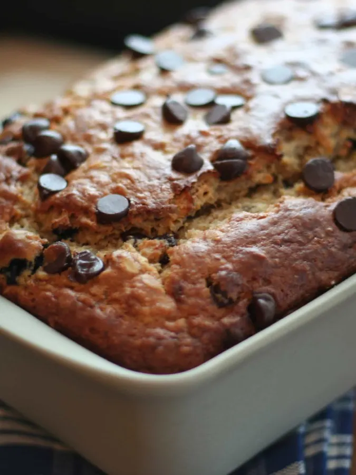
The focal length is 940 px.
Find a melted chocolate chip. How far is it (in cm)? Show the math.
Location: (262, 310)
Opposite edges: (261, 329), (262, 293)
Size in pixels = sqrt((262 - 261)^2 + (329 - 293)^2) = 36 px
Actual size: about 1.1 cm
Depth = focal length * actual size / size in pixels = 940 * 1.1 / 36 = 28.7 cm
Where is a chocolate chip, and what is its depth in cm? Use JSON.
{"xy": [232, 151], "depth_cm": 31.0}
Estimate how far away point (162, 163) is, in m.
0.311
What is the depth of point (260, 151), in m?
0.315
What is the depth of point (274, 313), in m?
0.284
